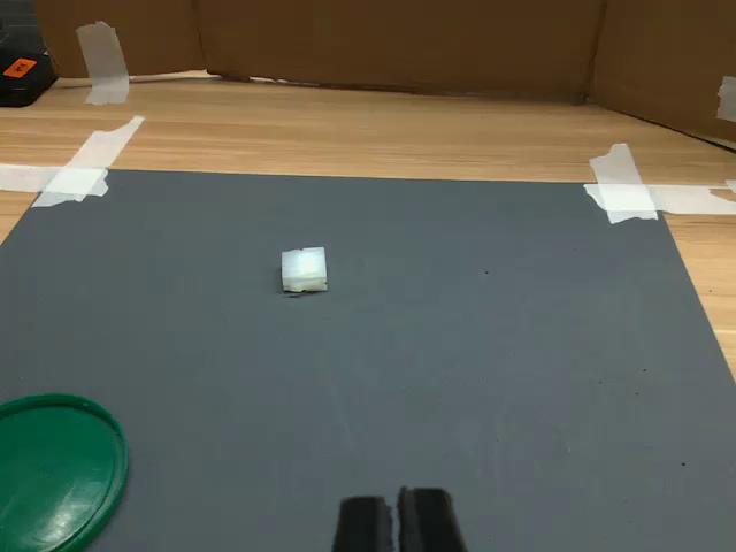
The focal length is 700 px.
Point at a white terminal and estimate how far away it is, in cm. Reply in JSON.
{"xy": [303, 265], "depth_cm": 38.7}
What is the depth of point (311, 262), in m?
0.389
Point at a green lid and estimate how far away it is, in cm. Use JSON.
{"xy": [62, 445], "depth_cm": 30.6}
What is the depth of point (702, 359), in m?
0.348
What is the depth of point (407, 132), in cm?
52.6
